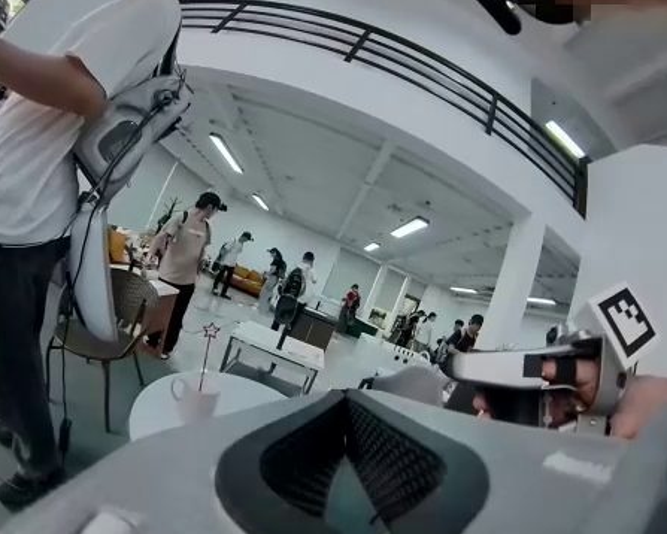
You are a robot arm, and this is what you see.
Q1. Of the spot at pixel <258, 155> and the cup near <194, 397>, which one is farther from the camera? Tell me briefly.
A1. The spot at pixel <258, 155>.

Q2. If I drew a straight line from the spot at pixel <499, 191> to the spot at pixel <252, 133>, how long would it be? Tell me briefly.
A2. Looks like 3.35 m.

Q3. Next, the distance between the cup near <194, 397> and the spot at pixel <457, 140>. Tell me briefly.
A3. That's roughly 2.31 m.

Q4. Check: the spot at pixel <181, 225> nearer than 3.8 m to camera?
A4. Yes.

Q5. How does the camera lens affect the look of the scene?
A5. The wide-angle lens makes straight lines look curved, and the room appears tilted.

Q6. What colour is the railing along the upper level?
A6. Black

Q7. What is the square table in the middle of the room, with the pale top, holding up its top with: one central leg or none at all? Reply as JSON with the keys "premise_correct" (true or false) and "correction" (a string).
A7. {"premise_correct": false, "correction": "The table has several separate legs, not one central leg or none."}

